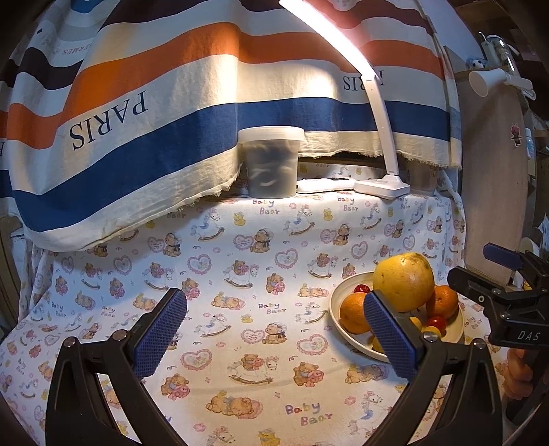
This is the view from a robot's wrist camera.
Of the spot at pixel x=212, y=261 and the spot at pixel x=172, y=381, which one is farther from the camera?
the spot at pixel x=212, y=261

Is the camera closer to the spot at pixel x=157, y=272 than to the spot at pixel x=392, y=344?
no

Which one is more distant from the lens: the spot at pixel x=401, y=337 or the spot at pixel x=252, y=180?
the spot at pixel x=252, y=180

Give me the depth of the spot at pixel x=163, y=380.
around 0.149 m

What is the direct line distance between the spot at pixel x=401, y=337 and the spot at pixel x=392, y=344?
around 0.009 m

